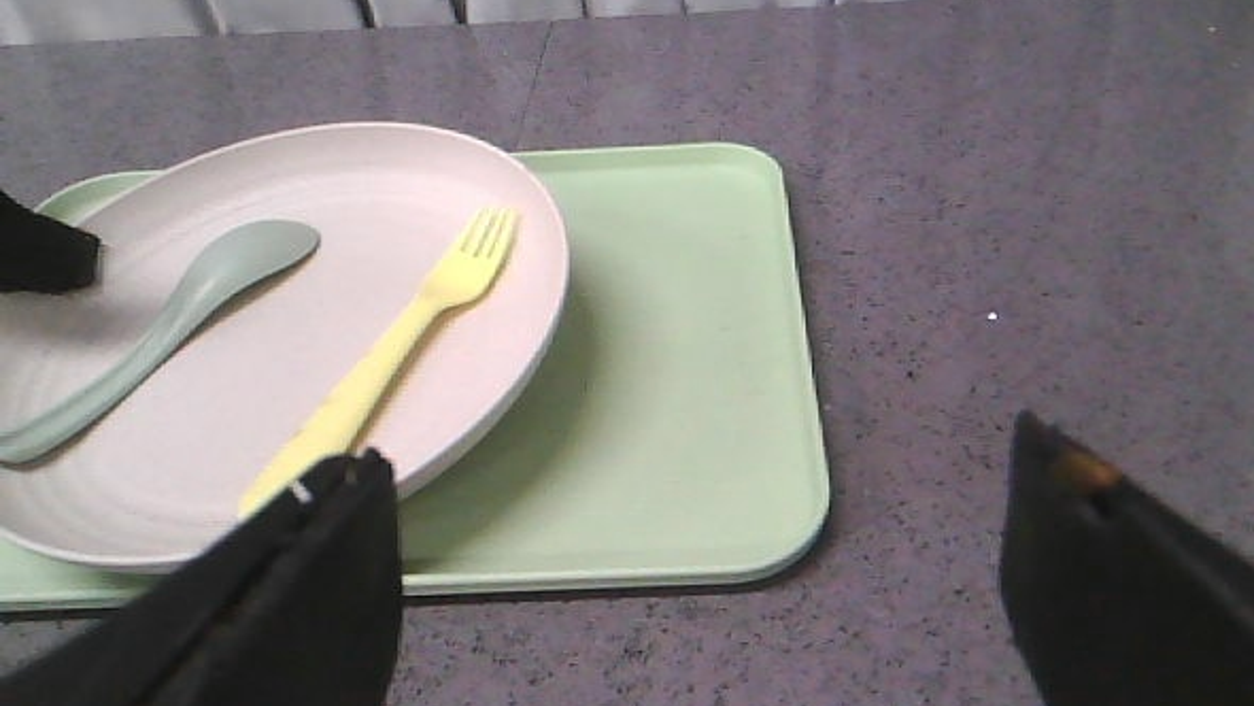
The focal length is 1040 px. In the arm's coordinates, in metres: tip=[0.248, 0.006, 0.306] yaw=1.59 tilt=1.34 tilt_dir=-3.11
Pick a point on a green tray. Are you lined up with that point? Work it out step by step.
Green tray: at (659, 460)
Going straight down, the gripper lands: below the image
Offset right in the image ≈ -0.027 m
Offset up in the image ≈ 0.193 m
Image right, in the arm's axes = (cos(yaw), sin(yaw)) = (cos(1.59), sin(1.59)) = (-0.019, 1.000)
Image up, in the arm's axes = (-sin(yaw), cos(yaw)) = (-1.000, -0.019)
Move = offset right · image right + offset up · image up = -0.027 · (-0.019, 1.000) + 0.193 · (-1.000, -0.019) = (-0.192, -0.031) m
Target = tip + move = (0.248, 0.006) + (-0.192, -0.031) = (0.056, -0.025) m
Distance to move = √((-0.192)² + (-0.031)²) = 0.194 m
Lined up (within 0.02 m)? 0.194 ≥ 0.02, so no
